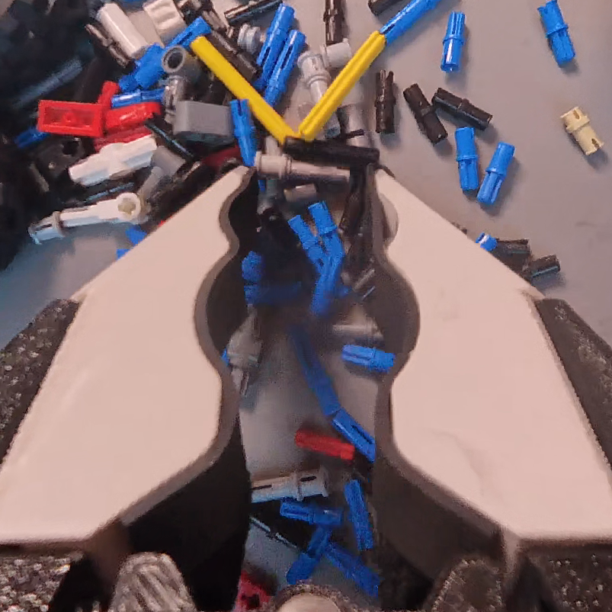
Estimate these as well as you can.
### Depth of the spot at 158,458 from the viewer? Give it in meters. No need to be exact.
Estimated at 0.07 m.

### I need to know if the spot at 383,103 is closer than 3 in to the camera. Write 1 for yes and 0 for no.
0

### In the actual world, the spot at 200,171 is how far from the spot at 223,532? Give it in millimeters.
I get 102 mm.

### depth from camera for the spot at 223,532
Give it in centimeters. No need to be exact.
Around 8 cm.

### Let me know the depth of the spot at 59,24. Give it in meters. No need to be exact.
Estimated at 0.15 m.

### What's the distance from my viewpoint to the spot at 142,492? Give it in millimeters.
About 70 mm.

